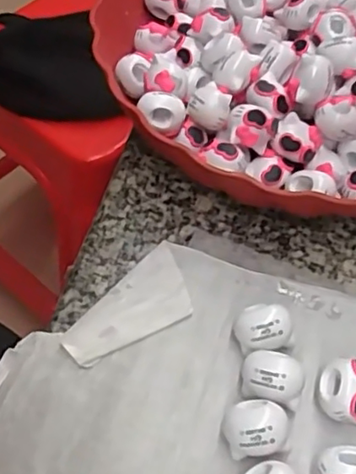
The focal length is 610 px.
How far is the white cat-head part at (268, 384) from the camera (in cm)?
25.6
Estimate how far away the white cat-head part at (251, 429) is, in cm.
24.5
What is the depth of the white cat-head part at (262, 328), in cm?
27.1
